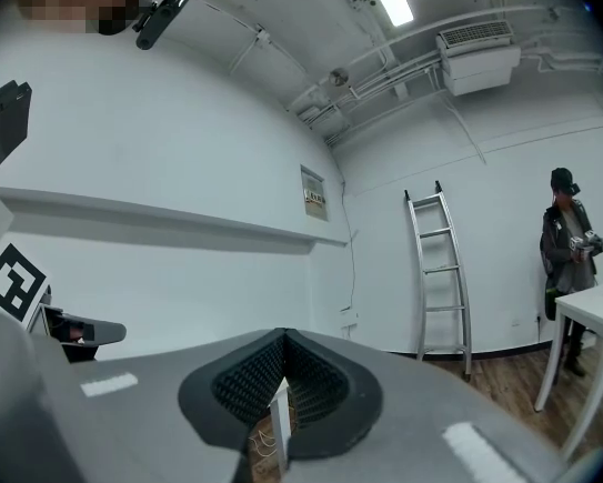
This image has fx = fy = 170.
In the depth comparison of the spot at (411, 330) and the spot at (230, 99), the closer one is the spot at (230, 99).
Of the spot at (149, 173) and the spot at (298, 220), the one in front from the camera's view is the spot at (149, 173).
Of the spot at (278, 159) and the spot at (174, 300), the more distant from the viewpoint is the spot at (278, 159).
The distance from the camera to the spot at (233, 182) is 99 centimetres.
